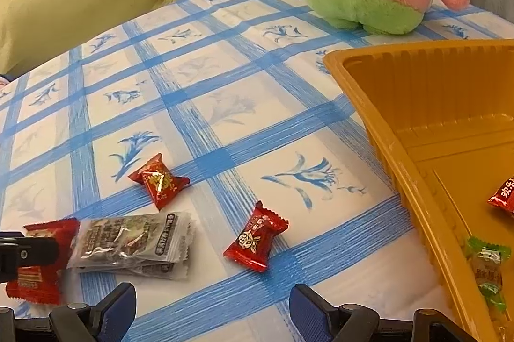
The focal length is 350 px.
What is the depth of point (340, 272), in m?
0.20
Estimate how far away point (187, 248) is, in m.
0.22
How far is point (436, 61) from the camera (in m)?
0.22
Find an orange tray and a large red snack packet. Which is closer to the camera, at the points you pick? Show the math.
Orange tray: at (458, 118), depth ≈ 24.1 cm
Large red snack packet: at (250, 251), depth ≈ 20.9 cm
Comparison: 20.9 < 24.1
Answer: large red snack packet
